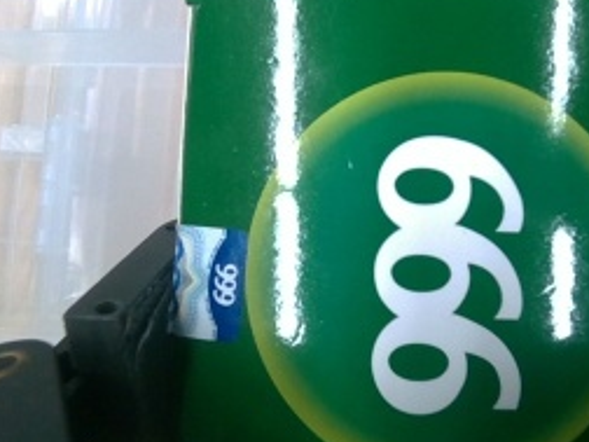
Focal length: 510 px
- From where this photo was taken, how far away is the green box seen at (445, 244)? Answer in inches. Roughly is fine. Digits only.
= 3
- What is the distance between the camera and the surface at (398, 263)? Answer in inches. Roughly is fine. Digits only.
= 3
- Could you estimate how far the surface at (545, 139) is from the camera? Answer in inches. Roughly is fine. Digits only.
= 3
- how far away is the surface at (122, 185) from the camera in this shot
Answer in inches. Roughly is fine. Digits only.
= 12
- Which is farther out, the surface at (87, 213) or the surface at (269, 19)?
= surface at (87, 213)
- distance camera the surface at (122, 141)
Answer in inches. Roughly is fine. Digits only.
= 12
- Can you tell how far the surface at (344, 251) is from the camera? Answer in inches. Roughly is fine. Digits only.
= 3
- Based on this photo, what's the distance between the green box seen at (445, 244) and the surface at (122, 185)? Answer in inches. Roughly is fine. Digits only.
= 10
